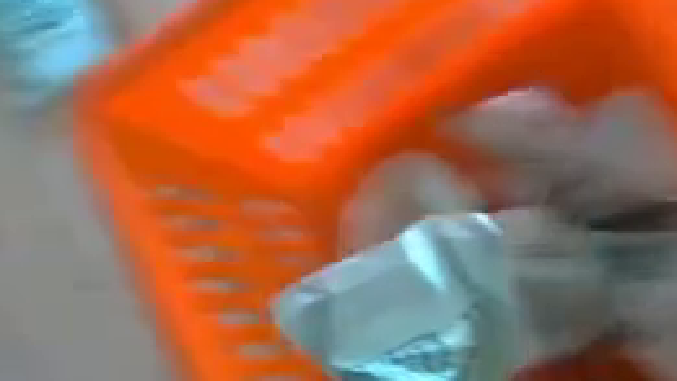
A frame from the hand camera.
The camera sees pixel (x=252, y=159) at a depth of 191 mm.
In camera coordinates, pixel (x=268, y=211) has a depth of 194 mm.
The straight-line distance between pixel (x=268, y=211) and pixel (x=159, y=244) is 40 mm.
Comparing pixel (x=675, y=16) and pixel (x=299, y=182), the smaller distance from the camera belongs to pixel (x=675, y=16).
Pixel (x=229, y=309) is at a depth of 161 mm.
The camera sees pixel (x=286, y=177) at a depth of 200 mm.
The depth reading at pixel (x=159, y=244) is 158 mm.
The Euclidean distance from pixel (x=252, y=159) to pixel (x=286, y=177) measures 12 mm.
